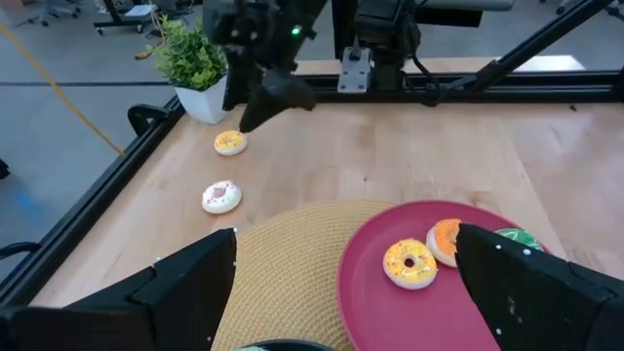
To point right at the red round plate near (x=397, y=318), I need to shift 6.1 centimetres to the right and 15.0 centimetres down.
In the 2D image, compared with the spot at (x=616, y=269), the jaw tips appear higher.
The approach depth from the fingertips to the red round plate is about 11.7 centimetres.
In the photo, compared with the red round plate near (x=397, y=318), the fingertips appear higher.
